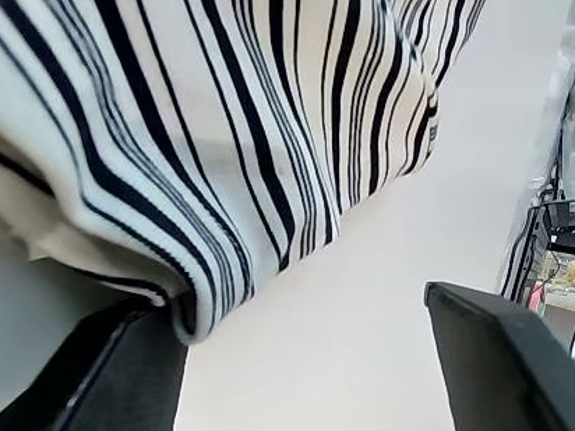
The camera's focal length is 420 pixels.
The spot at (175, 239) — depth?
3.1 inches

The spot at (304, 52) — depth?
4.3 inches

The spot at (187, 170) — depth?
3.3 inches

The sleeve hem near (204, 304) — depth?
3.2 inches

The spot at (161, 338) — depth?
3.0 inches

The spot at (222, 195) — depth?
3.6 inches

